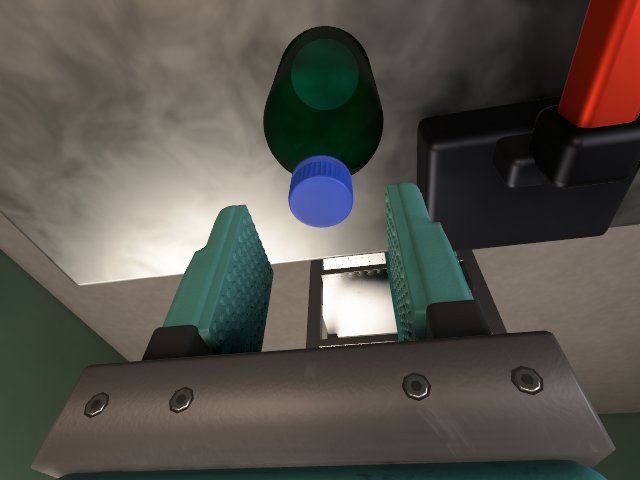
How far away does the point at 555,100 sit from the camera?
10.24 inches

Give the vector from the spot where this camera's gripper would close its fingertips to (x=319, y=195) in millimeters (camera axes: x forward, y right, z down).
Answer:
(12, -1, -16)

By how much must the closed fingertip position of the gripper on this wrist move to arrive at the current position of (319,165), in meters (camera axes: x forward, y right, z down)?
(0.012, -0.001, -0.029)

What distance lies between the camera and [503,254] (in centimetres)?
160.1

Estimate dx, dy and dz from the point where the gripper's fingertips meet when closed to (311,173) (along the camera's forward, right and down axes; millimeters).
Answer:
(8, -5, -25)

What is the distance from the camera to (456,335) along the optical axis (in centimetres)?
7.0

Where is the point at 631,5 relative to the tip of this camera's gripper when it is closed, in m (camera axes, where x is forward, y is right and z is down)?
(0.012, 0.129, -0.096)

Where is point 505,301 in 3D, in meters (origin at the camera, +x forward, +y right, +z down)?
(1.843, 0.997, 0.331)

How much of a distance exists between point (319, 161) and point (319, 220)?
26 mm

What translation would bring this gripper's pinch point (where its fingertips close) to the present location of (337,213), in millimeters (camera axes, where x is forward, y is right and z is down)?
(18, 6, -9)

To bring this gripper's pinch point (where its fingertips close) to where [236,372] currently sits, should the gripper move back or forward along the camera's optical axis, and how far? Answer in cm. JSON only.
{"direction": "back", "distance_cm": 6.5}

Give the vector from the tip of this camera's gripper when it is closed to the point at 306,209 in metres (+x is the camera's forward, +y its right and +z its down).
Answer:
(0.017, -0.007, -0.011)

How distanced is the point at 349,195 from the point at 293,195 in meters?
0.023

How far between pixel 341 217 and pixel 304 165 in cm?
2.8

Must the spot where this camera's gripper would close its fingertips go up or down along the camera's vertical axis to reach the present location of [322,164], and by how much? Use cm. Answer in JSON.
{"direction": "up", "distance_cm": 2.9}

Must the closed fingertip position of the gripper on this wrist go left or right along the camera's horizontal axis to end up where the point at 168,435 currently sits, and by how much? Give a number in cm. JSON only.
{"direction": "left", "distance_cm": 2.8}

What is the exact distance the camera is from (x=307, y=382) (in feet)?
0.205

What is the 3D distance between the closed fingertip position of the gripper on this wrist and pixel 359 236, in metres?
0.250

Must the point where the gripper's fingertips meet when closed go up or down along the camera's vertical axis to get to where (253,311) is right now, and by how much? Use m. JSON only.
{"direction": "down", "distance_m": 0.027}

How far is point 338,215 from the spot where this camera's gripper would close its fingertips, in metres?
0.022
